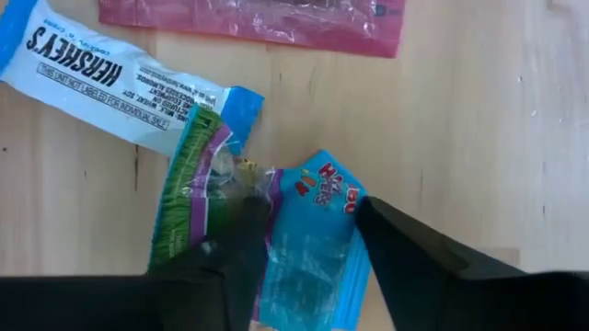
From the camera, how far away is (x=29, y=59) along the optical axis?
3.65 inches

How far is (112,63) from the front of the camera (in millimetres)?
95

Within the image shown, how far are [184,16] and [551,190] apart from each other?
0.462 feet

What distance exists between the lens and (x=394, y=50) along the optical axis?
0.337 feet

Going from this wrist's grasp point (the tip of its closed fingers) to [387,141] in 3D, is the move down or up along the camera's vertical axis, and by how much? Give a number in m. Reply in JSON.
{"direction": "up", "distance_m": 0.026}

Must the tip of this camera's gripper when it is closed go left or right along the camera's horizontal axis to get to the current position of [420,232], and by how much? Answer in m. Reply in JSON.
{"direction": "right", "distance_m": 0.023}

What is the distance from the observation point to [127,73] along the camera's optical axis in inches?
3.75

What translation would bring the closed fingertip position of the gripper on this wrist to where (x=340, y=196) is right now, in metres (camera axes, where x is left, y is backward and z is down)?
(-0.005, 0.014, -0.008)

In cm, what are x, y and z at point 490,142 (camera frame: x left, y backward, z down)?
(-6.8, -10.3, -0.7)

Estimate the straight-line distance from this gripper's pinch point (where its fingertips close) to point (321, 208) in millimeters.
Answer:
14

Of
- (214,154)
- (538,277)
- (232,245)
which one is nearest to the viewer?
(538,277)

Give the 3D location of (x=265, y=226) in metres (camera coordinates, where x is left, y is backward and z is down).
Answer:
(0.008, -0.095, 0.020)

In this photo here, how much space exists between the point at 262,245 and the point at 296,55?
0.06 meters

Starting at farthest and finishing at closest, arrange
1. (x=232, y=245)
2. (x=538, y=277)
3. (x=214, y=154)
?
(x=214, y=154) → (x=232, y=245) → (x=538, y=277)

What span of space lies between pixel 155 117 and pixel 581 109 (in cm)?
14.2

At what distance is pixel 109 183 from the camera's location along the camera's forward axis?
108 mm

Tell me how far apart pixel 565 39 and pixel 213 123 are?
0.12 m

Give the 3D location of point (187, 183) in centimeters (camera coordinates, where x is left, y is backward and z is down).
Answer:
(3.1, -8.8, 0.6)

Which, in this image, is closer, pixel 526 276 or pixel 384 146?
pixel 526 276

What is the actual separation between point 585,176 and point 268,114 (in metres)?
0.11

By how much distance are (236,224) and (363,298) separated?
0.05 meters

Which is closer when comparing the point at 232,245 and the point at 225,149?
the point at 232,245

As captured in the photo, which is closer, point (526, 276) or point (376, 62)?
point (526, 276)

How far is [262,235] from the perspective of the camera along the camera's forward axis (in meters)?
0.09

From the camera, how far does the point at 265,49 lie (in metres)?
0.10

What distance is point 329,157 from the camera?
0.10 m

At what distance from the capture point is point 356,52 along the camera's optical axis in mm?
103
